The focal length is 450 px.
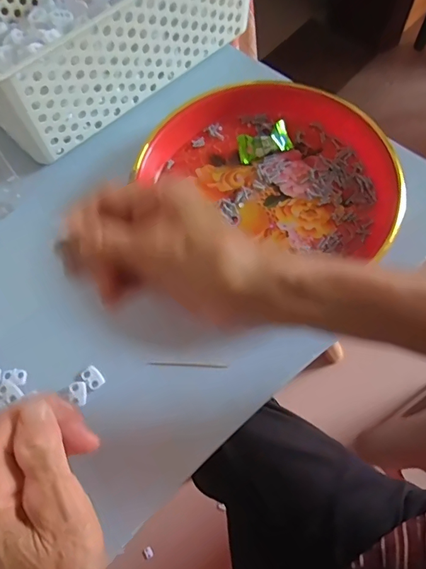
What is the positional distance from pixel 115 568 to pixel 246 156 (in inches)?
34.11

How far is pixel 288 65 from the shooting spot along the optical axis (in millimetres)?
1880

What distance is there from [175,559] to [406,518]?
0.67 meters

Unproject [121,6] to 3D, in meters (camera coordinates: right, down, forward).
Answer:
(-0.072, -0.218, 0.349)

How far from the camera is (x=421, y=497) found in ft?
1.43

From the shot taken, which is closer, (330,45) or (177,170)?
(177,170)

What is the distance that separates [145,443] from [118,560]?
720mm

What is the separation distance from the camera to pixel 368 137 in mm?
387

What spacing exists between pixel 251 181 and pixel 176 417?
0.21m

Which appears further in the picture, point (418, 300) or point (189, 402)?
point (189, 402)

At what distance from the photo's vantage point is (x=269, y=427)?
46.8 cm

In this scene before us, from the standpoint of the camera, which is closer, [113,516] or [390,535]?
[113,516]

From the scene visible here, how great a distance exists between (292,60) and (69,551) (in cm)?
200.5

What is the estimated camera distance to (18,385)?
335 millimetres

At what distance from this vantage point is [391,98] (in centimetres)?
142.7

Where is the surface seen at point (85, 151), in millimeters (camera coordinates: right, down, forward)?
(-123, -128, 431)

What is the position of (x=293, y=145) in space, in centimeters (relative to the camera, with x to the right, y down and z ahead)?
(7.4, -12.8, 41.1)

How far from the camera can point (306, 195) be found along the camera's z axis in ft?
1.28

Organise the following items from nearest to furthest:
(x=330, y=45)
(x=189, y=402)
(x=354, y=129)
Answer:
(x=189, y=402) → (x=354, y=129) → (x=330, y=45)

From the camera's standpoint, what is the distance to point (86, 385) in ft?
1.10

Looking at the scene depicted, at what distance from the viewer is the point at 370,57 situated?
1.67 metres

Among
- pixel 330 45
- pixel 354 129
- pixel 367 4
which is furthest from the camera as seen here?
pixel 330 45
